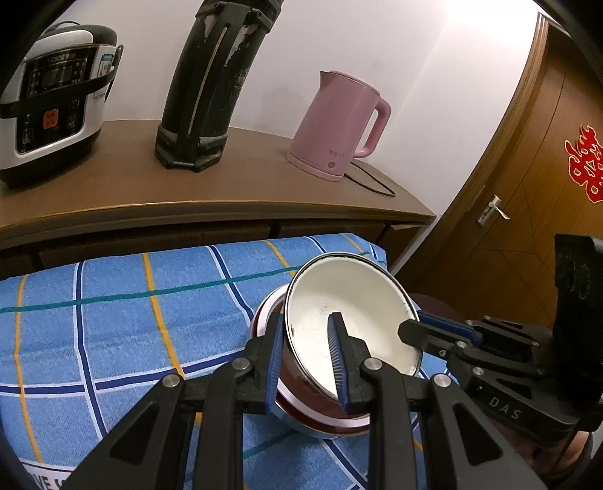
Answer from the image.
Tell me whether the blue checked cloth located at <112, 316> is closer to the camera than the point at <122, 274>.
Yes.
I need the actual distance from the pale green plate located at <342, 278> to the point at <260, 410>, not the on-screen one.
Not visible.
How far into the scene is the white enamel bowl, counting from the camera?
18.5 centimeters.
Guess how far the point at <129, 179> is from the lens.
21.1 centimeters.
